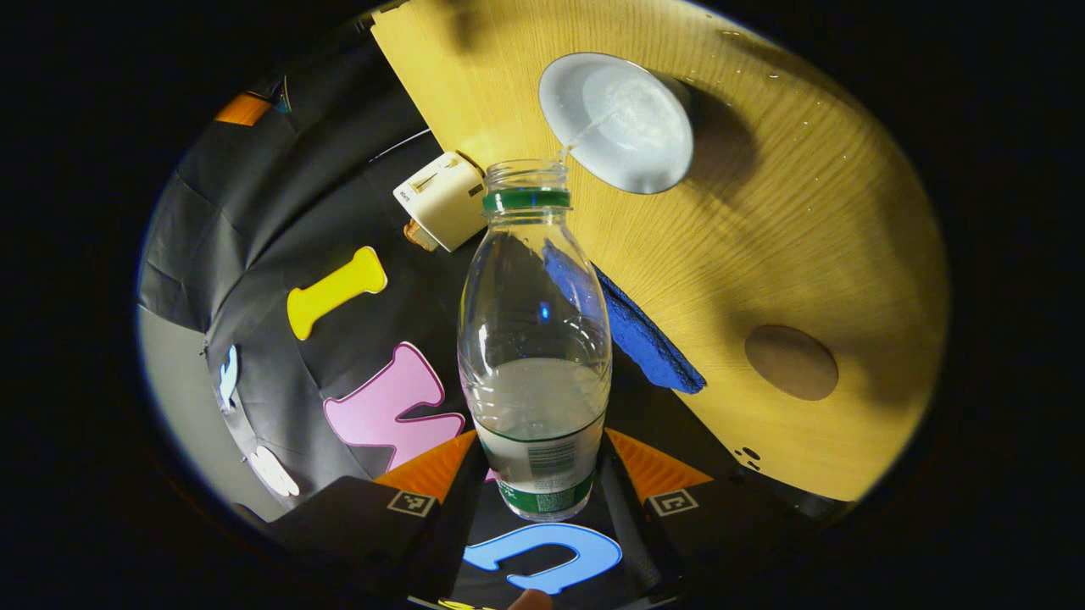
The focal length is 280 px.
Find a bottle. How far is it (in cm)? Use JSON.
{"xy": [534, 356], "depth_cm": 8.6}
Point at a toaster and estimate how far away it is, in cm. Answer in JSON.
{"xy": [442, 199], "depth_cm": 43.1}
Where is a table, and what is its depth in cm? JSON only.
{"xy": [763, 254], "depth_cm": 10.9}
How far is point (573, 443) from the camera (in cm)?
9.4
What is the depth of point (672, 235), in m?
0.18
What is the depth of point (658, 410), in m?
0.46
